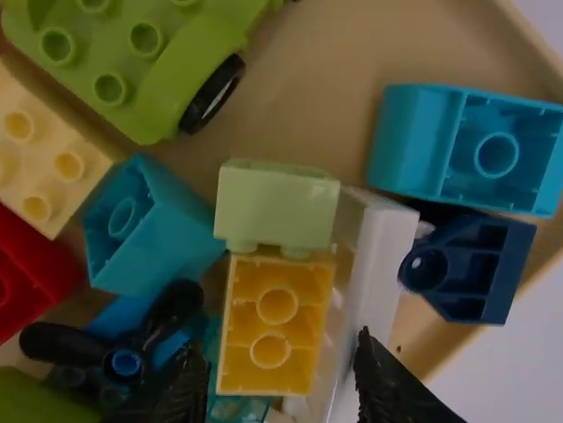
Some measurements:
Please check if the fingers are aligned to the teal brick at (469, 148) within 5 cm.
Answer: no
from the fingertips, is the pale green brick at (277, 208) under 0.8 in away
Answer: no
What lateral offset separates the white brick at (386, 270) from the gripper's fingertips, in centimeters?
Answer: right: 2.9 cm
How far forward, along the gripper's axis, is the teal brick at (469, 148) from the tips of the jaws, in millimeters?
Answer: 40 mm
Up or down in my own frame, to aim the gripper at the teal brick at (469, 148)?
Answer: up
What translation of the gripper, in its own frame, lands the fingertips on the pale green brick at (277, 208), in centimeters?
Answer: right: 0.1 cm, up: 3.6 cm, forward: 1.7 cm
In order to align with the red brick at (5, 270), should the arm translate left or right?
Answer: left
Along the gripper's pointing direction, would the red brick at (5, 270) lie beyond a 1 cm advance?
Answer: yes
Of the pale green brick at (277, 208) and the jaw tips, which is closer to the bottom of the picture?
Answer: the jaw tips
